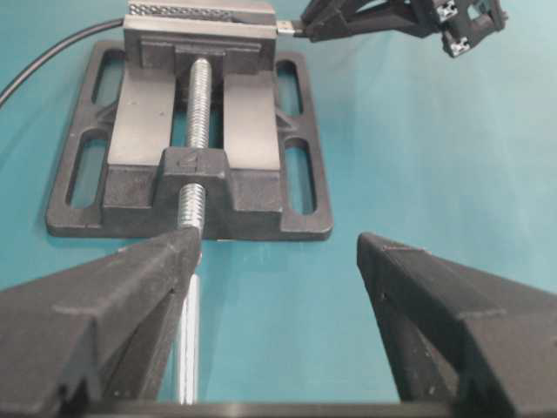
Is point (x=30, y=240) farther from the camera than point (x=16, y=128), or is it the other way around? Point (x=16, y=128) is further.
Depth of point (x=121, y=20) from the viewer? Roughly 38.9 centimeters.
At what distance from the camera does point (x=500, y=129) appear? The depth is 43.7 centimeters.
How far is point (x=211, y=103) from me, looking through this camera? Its depth is about 39.8 centimeters.
